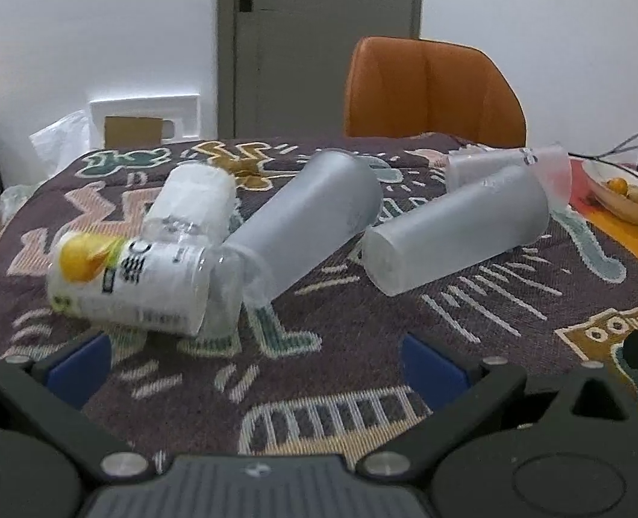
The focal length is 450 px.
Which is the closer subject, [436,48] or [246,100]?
[436,48]

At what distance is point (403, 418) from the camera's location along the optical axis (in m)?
0.26

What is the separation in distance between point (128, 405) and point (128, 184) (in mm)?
326

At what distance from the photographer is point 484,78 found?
95.7 centimetres

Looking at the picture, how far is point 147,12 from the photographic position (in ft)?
4.76

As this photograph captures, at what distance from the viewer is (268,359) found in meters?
0.29

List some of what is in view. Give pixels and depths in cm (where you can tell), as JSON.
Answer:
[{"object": "clear cup", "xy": [194, 200]}, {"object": "frosted cup", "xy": [309, 221], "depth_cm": 35.1}, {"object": "printed cup", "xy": [128, 282], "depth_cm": 26.3}, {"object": "patterned cloth", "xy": [321, 366], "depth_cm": 29.1}, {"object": "fruit bowl", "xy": [634, 191], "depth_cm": 59.1}, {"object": "chair", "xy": [432, 92], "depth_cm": 96.6}]

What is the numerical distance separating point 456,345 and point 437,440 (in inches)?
10.35

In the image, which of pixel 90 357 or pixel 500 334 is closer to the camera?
pixel 90 357

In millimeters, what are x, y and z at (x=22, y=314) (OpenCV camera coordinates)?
(-222, 46, 285)

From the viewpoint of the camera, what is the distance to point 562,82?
3.541 feet

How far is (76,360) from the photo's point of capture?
0.349ft

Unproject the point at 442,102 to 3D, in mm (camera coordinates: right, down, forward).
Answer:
(295, -355, 973)

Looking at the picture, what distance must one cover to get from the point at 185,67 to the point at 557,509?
184.2 centimetres

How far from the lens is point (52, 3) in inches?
51.27

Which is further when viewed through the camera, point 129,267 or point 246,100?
point 246,100

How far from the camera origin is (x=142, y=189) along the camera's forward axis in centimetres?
47.6

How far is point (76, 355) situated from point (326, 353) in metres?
0.21
